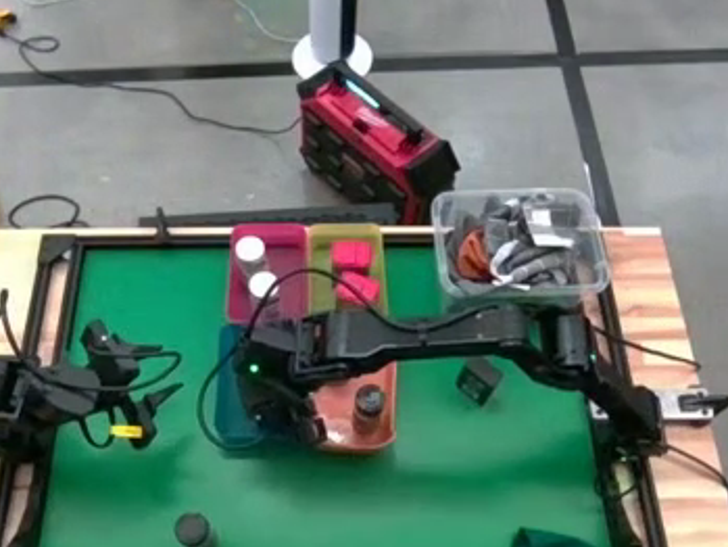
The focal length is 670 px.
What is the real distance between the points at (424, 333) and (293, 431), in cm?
24.8
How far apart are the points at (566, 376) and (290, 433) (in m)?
0.354
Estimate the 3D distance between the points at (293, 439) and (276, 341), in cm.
16.8
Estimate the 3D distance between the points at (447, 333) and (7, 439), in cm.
60.1
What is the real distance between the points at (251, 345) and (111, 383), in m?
0.192
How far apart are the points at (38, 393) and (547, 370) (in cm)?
56.5
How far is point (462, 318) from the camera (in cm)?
72.5
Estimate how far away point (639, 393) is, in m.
0.894
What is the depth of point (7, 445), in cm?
89.9
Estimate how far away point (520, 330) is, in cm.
70.0
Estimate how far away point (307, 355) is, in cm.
77.4
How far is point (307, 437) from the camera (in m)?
0.885
